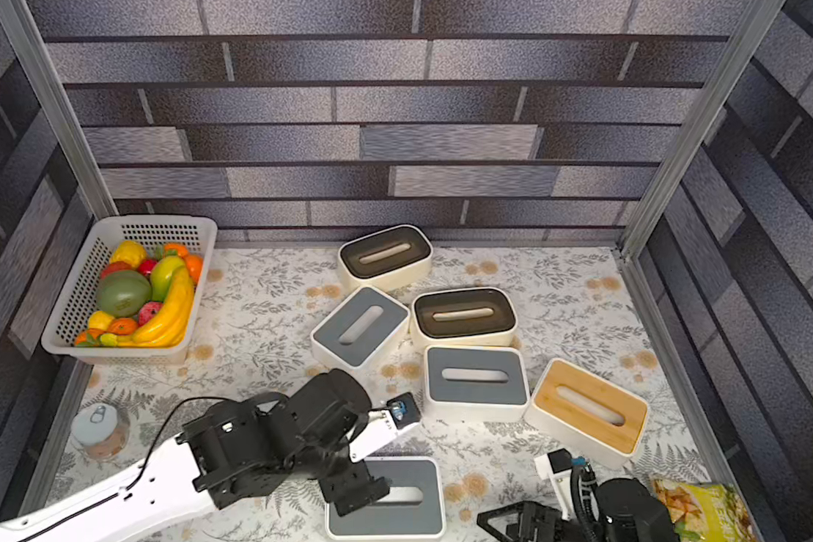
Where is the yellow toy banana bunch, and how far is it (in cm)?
(166, 329), 97.9 cm
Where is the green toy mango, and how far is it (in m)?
(123, 293), 1.030 m
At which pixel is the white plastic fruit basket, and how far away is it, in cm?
(130, 291), 104.1 cm
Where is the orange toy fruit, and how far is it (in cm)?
(193, 262), 111.7 cm
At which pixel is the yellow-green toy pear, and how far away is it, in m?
(163, 268), 1.077 m
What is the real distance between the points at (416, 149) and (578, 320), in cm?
48.8
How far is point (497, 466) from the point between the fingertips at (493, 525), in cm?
17.1
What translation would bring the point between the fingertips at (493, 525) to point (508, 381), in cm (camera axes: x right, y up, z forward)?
8.5, 16.7, 21.3
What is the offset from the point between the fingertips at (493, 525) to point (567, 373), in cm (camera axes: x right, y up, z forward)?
18.9, 18.2, 20.9
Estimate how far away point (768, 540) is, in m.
0.869
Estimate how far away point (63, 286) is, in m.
1.026
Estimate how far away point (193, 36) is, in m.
0.901
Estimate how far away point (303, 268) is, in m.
1.194
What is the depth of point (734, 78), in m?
0.931
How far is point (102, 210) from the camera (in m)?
1.165
